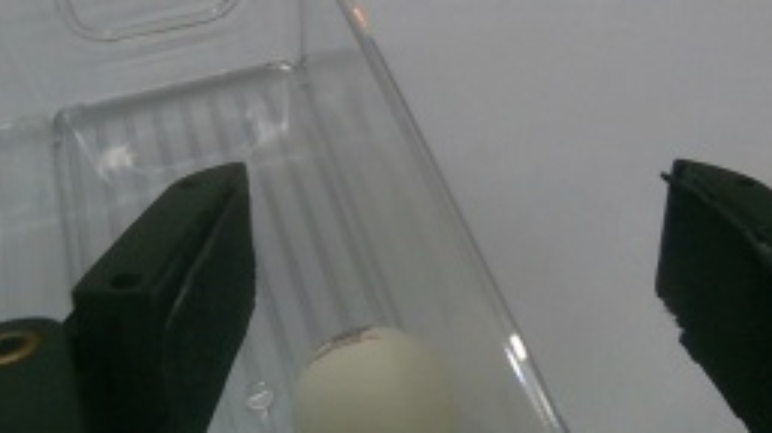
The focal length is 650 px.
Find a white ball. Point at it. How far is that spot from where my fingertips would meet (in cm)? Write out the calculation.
Where the fingertips would meet: pixel (449, 209), depth ~ 11.4 cm
White ball: pixel (358, 413), depth ~ 14.7 cm
Ahead = object depth - fingertip depth = 14.7 - 11.4 = 3.3 cm
Right of the fingertips ~ -1.8 cm
Down from the fingertips ~ 4.9 cm
Distance = sqrt(ahead**2 + right**2 + down**2) = sqrt(3.3**2 + (-1.8)**2 + 4.9**2) = 6.2 cm
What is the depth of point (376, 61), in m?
0.252
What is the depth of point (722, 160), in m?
0.245
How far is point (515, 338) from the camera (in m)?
0.200
